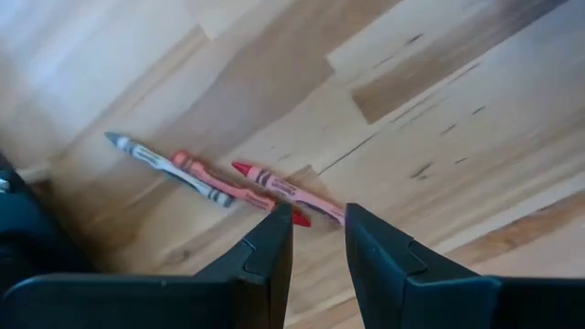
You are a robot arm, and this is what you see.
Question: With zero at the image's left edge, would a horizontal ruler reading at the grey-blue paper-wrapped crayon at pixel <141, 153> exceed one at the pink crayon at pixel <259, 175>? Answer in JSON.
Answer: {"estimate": "no"}

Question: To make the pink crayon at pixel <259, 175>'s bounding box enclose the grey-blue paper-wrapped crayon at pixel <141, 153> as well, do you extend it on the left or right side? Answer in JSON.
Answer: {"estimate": "left"}

